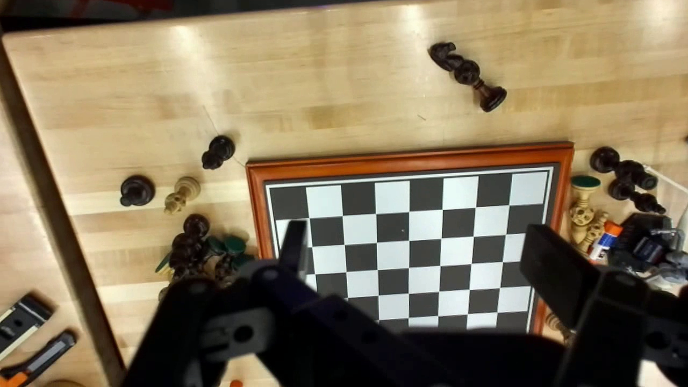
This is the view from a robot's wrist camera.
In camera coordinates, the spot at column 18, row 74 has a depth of 43 cm.
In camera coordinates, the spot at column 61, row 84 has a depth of 43 cm.
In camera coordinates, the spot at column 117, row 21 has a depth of 42 cm.
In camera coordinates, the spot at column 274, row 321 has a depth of 11 cm.
